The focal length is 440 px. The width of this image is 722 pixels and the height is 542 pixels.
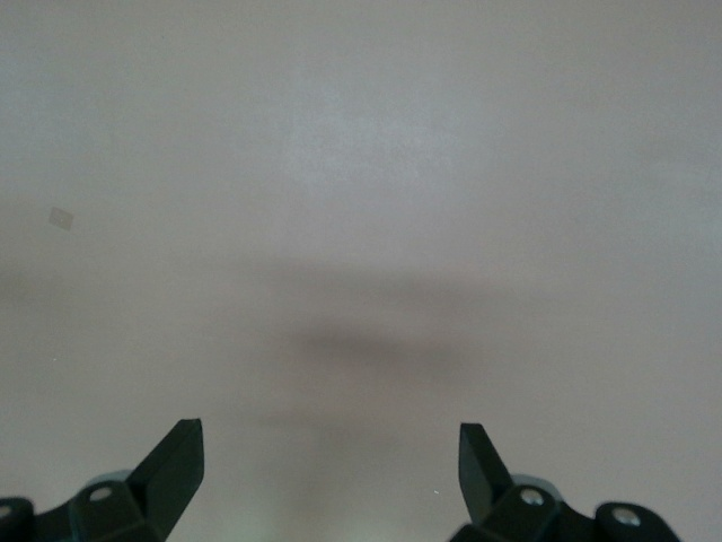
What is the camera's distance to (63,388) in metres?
0.594

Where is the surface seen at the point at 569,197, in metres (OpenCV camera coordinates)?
(0.256, -0.094, 0.541)

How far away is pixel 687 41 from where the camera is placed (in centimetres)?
50.8

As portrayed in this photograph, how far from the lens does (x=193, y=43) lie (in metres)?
0.517

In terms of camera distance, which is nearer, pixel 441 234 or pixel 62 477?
pixel 441 234

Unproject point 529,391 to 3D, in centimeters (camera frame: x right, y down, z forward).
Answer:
(22.3, 16.0, 58.6)

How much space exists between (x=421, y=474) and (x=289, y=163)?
458 mm

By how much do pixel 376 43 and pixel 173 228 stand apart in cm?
33.8

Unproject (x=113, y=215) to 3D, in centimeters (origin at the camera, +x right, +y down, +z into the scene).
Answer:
(-32.0, -7.4, 55.4)

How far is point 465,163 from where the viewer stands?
21.11 inches

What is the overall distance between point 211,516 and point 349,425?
0.247 metres

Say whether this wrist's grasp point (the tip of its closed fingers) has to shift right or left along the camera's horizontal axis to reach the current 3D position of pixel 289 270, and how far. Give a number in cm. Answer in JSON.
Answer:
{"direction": "left", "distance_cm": 8.5}

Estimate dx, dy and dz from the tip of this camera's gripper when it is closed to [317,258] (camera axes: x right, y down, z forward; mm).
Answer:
(-48, -79, 395)

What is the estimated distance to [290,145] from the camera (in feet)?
1.758

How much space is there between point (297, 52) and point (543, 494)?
1.750 ft

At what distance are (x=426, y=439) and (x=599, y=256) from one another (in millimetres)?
332

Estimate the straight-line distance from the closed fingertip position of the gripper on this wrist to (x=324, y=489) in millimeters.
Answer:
516

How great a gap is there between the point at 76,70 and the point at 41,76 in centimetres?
4.4

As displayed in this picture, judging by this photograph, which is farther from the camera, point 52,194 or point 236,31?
point 52,194

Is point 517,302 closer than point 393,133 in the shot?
No

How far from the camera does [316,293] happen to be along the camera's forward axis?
567 mm

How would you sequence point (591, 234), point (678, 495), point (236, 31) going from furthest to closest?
point (678, 495) > point (591, 234) > point (236, 31)

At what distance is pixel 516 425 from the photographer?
0.594 metres

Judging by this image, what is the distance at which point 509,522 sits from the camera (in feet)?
0.315

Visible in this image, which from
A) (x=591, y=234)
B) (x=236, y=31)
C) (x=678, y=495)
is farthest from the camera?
(x=678, y=495)

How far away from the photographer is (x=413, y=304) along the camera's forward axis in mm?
568

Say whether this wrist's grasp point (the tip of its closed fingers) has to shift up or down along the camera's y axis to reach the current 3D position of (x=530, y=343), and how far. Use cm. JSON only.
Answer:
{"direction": "down", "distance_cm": 3.4}
